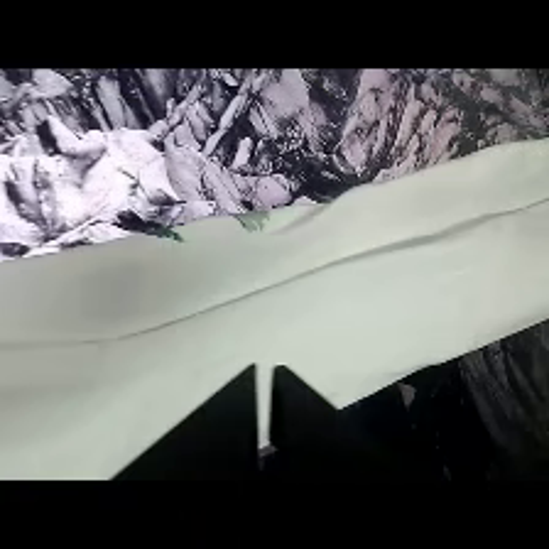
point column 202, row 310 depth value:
38.7 centimetres
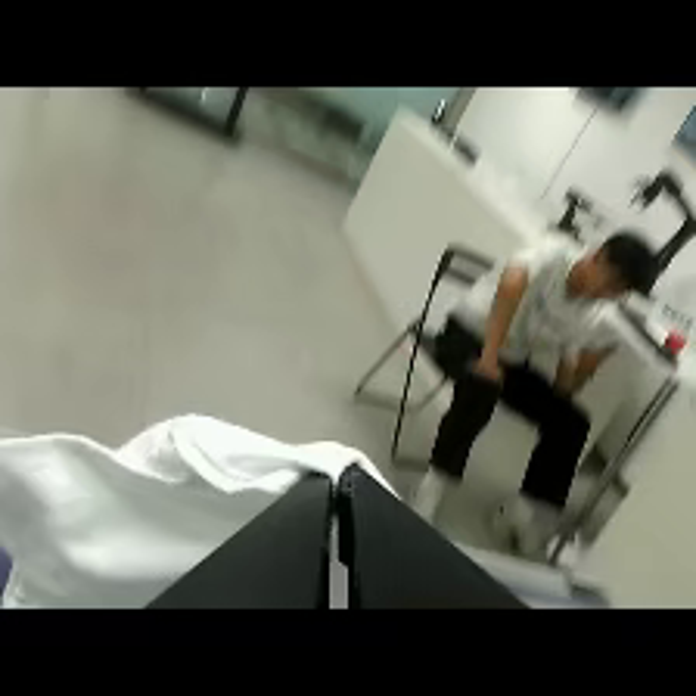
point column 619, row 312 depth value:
309.2 centimetres
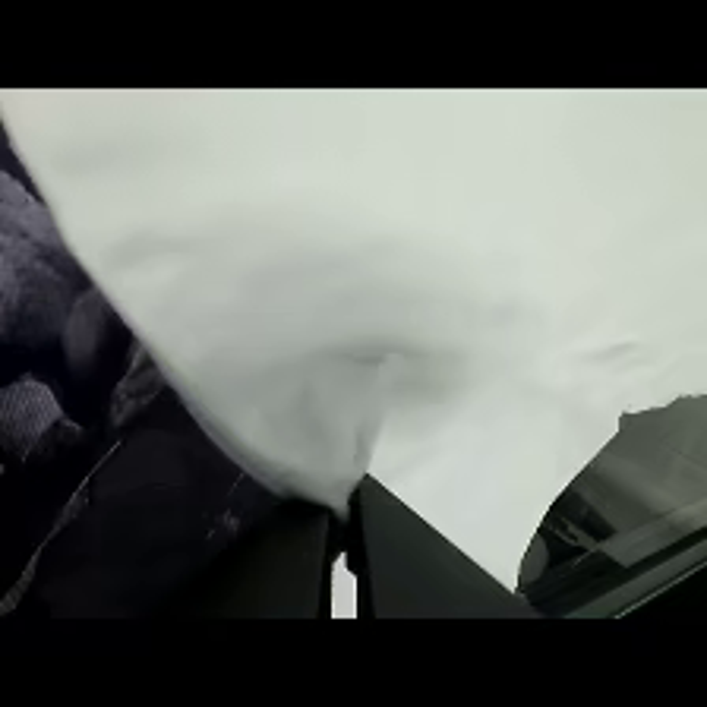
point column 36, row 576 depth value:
19.7 centimetres
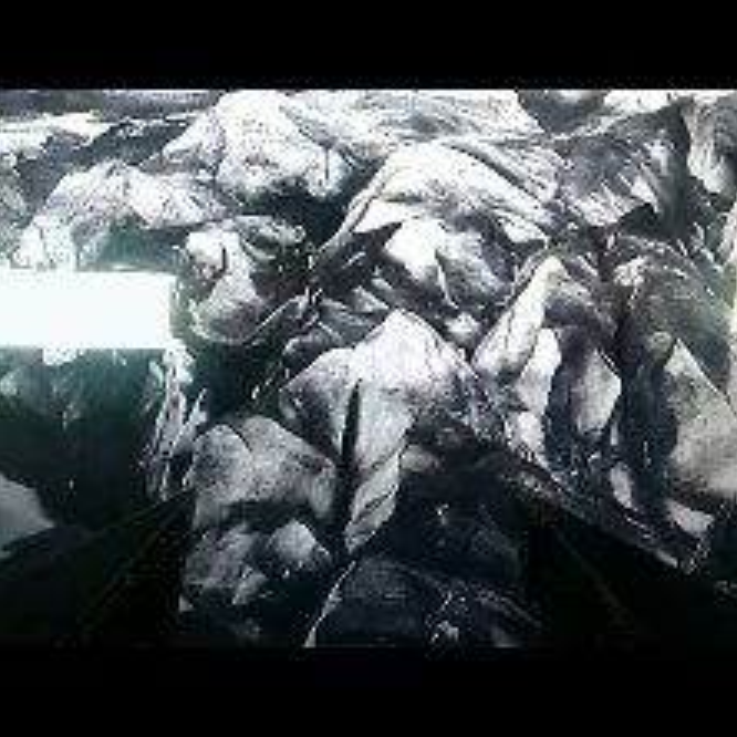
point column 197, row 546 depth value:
32.9 centimetres
